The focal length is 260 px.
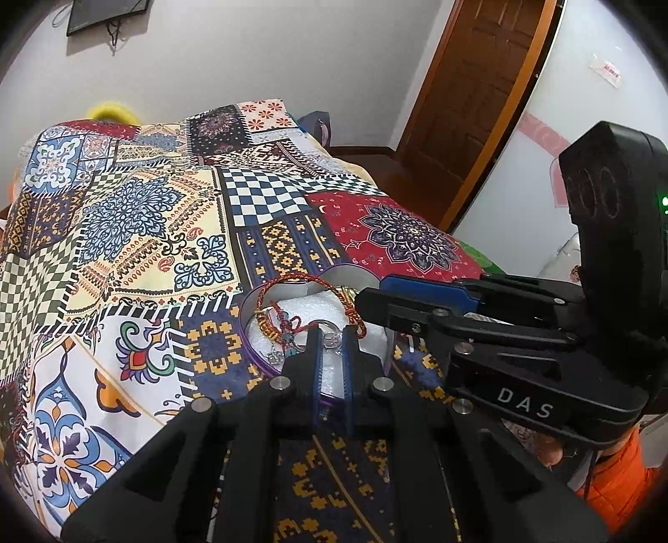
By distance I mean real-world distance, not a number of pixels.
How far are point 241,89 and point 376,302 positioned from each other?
1.399 meters

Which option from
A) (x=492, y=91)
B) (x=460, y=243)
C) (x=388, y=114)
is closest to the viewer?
(x=460, y=243)

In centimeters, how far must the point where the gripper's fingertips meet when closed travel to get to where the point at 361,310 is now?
1.9

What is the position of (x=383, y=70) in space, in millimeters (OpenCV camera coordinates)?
(338, -1386, 1368)

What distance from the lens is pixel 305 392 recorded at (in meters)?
0.077

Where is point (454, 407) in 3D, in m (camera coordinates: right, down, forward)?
(0.037, 0.043, 0.065)

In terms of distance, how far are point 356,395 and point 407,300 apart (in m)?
0.054

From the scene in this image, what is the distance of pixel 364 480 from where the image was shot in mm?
114

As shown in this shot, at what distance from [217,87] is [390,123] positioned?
139.4 centimetres

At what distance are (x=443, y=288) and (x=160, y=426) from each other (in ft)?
0.610

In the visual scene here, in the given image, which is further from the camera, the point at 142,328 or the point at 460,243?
the point at 460,243

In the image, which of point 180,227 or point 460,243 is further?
point 460,243

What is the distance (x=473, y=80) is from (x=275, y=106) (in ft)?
4.925

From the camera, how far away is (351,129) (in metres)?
1.679

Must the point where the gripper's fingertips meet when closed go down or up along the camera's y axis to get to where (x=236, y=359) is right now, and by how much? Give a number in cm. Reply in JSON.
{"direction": "down", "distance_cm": 2.6}

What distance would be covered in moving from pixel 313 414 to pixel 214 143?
0.602 metres

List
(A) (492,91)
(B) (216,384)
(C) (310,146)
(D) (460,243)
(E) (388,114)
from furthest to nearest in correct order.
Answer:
(E) (388,114) → (A) (492,91) → (C) (310,146) → (D) (460,243) → (B) (216,384)

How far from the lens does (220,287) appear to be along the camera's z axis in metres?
0.189

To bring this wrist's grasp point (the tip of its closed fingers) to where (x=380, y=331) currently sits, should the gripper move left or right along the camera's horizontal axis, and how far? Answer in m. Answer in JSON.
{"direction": "right", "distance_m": 0.031}

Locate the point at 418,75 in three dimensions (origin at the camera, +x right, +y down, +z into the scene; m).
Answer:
(0.644, -1.507, 1.500)

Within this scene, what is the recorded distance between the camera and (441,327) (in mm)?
92

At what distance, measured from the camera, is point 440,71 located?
1350 mm

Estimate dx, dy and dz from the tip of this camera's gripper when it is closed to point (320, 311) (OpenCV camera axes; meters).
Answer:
(-0.010, -0.007, 0.037)

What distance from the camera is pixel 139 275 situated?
0.162 metres

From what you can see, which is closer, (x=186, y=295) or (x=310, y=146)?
(x=186, y=295)

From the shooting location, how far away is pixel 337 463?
0.120 metres

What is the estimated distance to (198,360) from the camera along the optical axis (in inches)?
5.76
